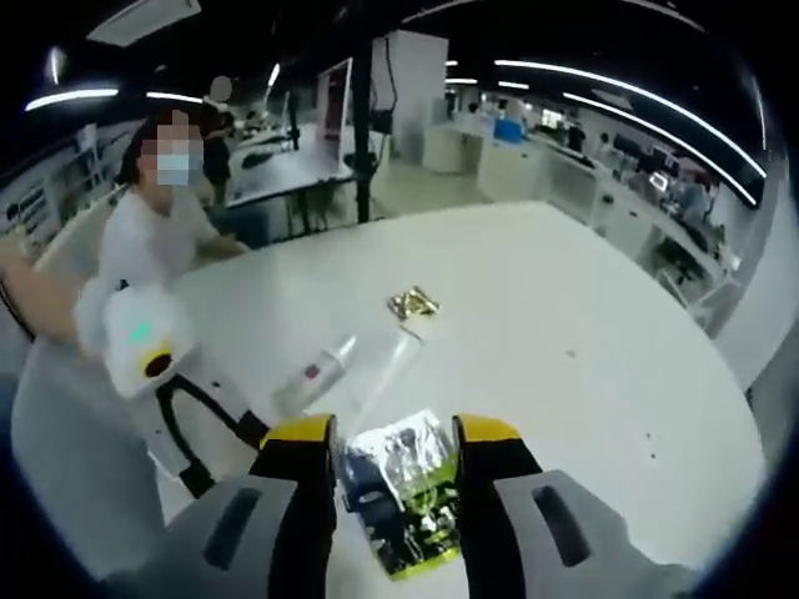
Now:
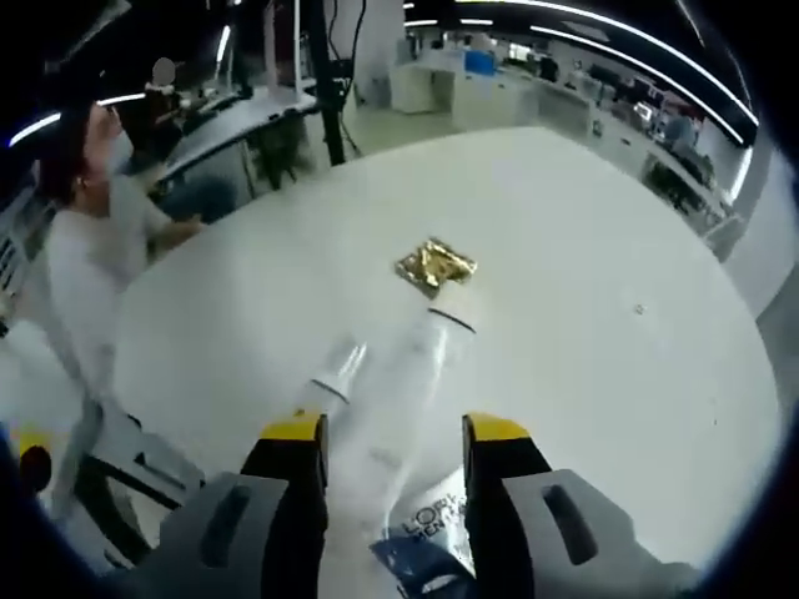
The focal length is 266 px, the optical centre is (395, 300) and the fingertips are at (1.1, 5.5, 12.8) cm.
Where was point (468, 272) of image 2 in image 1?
[434, 311]
